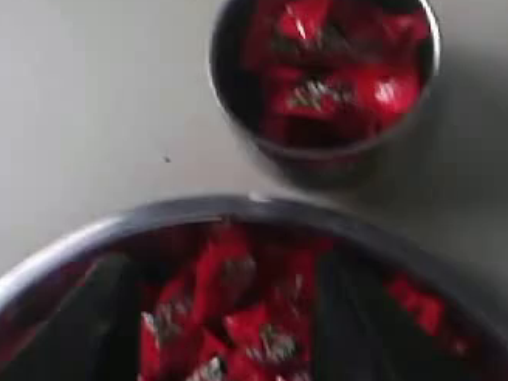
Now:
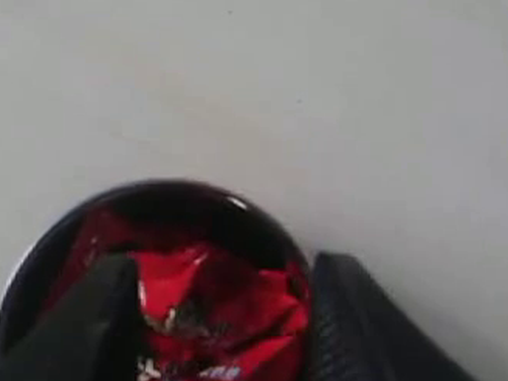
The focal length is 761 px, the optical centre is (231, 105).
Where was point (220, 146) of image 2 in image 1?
out of view
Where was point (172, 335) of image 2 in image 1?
[323, 51]
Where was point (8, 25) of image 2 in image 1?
out of view
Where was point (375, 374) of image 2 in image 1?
on the gripper
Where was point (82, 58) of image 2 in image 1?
out of view
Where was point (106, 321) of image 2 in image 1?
on the gripper
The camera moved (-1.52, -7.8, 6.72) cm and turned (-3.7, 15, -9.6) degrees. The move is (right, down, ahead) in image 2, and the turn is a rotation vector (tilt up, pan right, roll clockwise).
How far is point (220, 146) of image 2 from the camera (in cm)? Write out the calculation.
Match in image 1: out of view, so can't triangulate
Depth ≈ 23.4 cm
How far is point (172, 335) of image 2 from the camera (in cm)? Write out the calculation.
Match in image 1: (323, 51)
Lens distortion: small
Without the rotation = (323, 51) rotated by (3.7, -15, 9.6) degrees = (135, 1)
Parallax in y = 1 − 335 = -334 px
Pixels from centre = 1 − 105 = -104 px
Depth = (focal length × move down − pixels from centre × move ahead) / parallax = (761 × (-7.8) − (-104) × 6.72) / (-334) = (-5935.8 − (-698.88)) / (-334) = -5236.92 / (-334) = 15.7 cm
